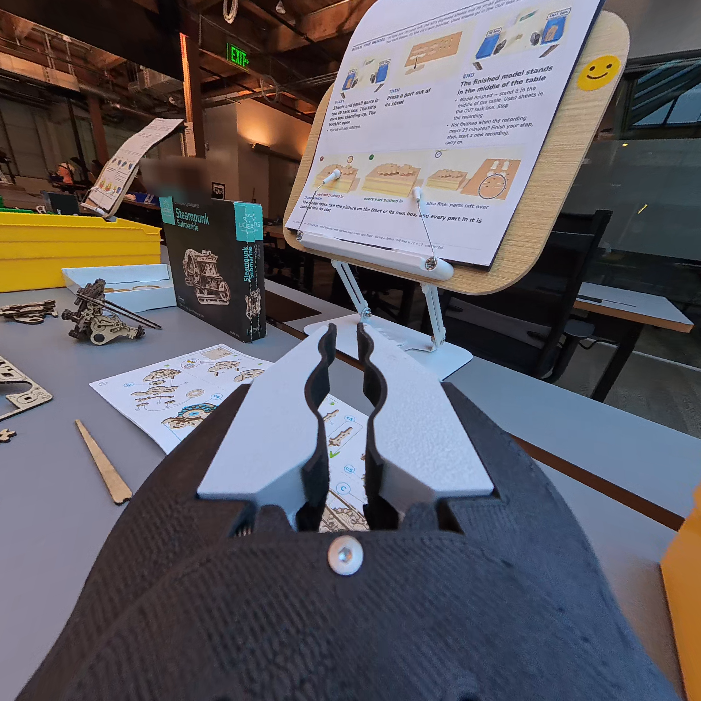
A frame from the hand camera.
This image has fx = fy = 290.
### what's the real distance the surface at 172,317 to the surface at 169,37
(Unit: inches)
231.8

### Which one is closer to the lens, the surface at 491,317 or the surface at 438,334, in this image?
surface at 438,334

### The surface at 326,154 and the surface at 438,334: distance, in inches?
11.1

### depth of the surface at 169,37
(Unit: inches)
156.6

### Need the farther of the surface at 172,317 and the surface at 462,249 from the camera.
surface at 172,317

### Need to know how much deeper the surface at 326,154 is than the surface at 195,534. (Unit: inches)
13.1

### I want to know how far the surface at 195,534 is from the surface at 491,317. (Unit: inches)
51.6

